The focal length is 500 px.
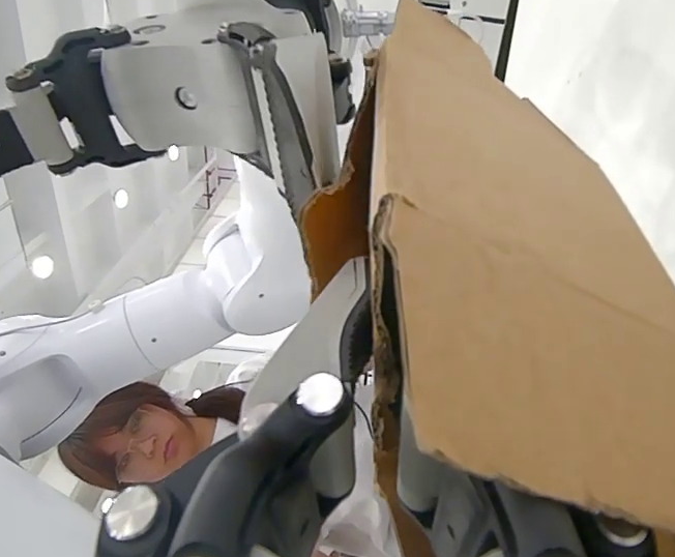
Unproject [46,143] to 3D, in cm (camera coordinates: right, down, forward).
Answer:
(-9.8, -4.6, 17.5)

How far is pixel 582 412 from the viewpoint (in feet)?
0.25

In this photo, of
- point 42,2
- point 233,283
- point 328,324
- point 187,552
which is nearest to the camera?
point 187,552

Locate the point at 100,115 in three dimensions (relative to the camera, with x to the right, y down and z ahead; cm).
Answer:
(-8.4, -5.8, 18.2)

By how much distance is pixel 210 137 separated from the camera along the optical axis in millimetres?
180

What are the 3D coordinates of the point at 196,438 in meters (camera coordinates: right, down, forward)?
(-0.229, 0.259, 0.853)

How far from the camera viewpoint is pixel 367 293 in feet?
0.37

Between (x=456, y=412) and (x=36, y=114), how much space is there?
0.550ft

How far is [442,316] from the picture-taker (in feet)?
0.26

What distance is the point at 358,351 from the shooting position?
0.345 ft

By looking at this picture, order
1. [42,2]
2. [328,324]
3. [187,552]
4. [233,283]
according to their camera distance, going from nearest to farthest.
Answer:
[187,552]
[328,324]
[233,283]
[42,2]

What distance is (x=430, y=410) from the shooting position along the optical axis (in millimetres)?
70

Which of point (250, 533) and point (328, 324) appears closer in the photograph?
point (250, 533)

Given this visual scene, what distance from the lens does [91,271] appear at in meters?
4.98

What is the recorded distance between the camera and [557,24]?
16.05 inches

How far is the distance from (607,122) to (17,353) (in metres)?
0.55

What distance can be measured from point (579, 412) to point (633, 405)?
12 millimetres

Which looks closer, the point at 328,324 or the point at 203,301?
the point at 328,324

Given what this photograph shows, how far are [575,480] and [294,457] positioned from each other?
1.66 inches

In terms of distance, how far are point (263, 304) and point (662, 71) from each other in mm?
362

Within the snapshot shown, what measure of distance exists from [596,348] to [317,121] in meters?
0.13

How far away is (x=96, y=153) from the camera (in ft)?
0.62
